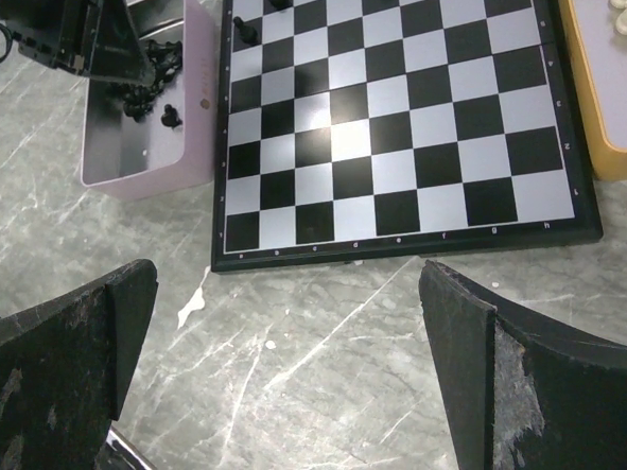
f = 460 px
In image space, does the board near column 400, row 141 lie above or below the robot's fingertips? Above.
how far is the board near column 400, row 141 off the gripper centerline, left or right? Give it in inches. Right by 3.0 in.
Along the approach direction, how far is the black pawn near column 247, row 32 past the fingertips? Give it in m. About 0.319 m.
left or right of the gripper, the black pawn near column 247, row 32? Left.
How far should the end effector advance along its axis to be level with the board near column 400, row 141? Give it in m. About 0.182 m.
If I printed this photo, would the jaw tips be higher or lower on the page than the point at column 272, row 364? Higher.
